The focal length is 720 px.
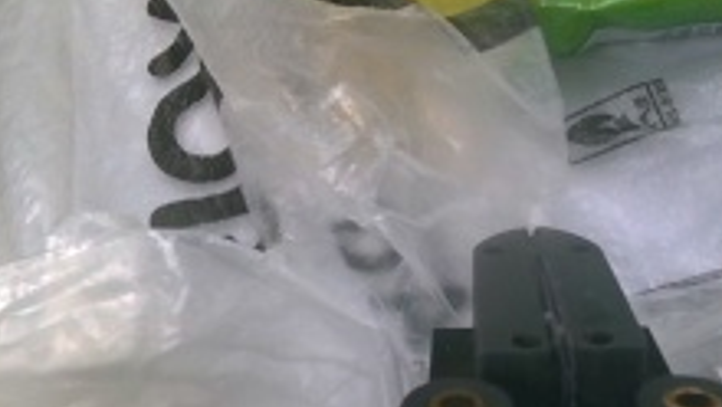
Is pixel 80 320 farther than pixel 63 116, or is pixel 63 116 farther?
pixel 63 116

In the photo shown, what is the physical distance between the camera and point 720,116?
132mm

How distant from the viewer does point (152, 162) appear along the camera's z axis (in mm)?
151

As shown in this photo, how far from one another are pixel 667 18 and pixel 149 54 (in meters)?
0.106

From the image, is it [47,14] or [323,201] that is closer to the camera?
[323,201]

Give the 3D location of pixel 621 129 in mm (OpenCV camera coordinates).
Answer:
(51, -14, 134)

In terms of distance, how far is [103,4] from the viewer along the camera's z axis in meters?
0.173

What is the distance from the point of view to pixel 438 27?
0.139m

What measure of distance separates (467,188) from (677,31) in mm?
51

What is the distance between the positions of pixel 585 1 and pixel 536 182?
0.033m

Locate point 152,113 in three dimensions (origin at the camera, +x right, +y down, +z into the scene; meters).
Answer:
(-0.042, -0.018, 0.155)

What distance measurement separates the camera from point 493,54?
13.4 cm

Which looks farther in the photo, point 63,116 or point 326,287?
point 63,116

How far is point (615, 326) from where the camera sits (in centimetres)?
7.6

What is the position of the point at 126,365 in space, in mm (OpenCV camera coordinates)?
(-37, 27, 121)

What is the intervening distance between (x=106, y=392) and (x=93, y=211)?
0.146 ft

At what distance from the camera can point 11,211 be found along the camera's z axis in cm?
16.0

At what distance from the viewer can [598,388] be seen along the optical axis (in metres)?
0.073

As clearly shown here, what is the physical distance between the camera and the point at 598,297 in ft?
0.270

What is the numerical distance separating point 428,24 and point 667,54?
4.9cm

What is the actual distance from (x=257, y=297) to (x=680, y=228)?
76 mm
